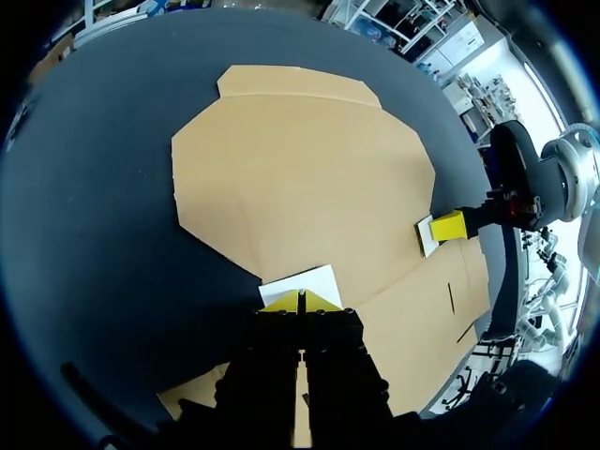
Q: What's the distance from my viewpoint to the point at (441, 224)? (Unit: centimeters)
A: Approx. 16.2 centimeters.
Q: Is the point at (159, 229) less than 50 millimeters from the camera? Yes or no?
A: No.
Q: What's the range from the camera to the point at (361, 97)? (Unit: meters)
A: Approx. 0.185 meters.
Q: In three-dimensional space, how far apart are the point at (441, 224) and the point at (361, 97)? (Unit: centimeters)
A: Approx. 16.0 centimeters.
